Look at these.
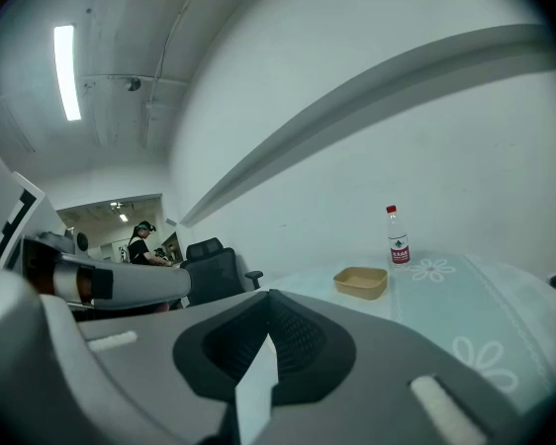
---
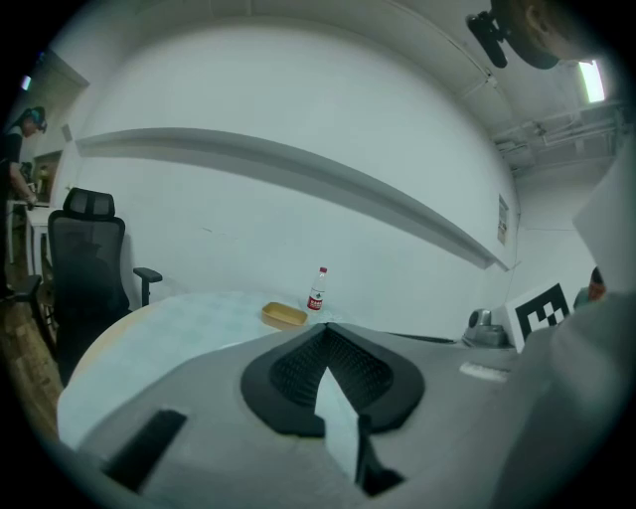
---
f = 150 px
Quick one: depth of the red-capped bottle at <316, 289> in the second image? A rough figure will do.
approx. 0.7 m
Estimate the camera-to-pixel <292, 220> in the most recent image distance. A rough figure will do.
approx. 0.8 m
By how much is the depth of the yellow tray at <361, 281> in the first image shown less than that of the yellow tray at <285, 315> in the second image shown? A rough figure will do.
0.1 m
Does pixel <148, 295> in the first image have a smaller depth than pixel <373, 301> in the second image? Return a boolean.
true
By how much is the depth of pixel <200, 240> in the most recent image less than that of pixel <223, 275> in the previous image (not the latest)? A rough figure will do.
0.6 m
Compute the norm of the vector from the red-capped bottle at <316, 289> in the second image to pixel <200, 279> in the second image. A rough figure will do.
approx. 0.7 m
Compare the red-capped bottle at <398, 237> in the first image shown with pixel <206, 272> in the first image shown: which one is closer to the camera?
the red-capped bottle at <398, 237> in the first image shown
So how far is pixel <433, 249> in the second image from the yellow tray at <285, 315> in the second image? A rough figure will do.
approx. 1.2 m
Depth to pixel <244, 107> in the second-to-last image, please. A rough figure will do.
approx. 0.9 m
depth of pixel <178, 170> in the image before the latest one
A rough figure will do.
approx. 2.1 m
